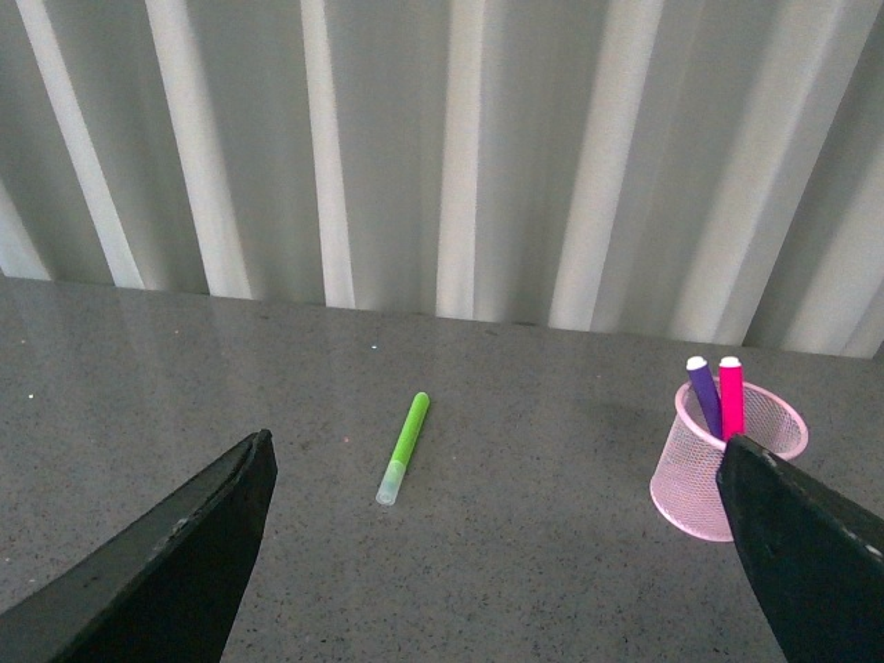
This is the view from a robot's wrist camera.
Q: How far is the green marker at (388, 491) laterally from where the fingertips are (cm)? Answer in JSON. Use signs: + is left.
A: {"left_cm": 5.1}
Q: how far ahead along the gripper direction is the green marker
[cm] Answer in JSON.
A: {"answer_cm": 24.6}
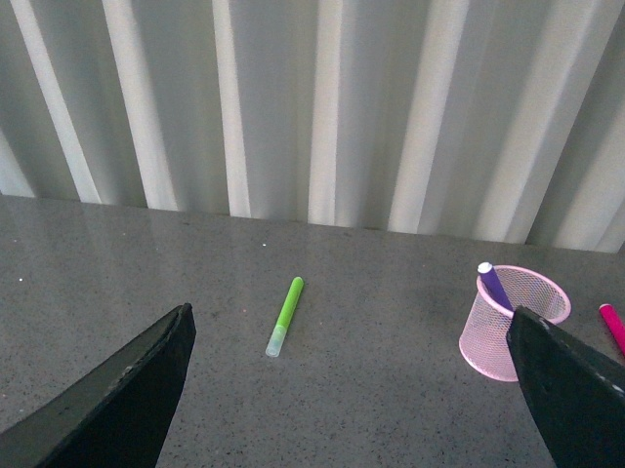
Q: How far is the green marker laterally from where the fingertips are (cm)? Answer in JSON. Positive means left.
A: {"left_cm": 4.9}
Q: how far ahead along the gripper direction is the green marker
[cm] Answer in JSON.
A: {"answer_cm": 25.3}
